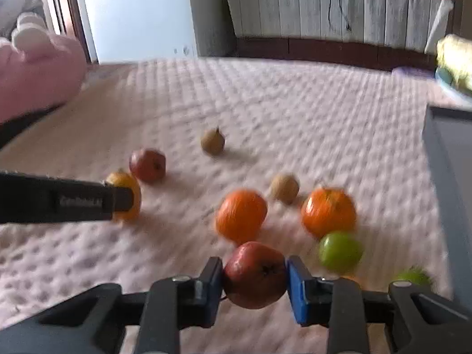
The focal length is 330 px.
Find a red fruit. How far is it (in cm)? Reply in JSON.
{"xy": [255, 272], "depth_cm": 12.5}
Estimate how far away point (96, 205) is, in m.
0.153
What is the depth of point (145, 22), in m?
1.744
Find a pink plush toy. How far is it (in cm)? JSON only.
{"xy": [38, 71], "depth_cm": 41.4}
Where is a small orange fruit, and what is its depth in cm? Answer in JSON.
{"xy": [243, 211], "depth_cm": 22.6}
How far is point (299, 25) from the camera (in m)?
1.670
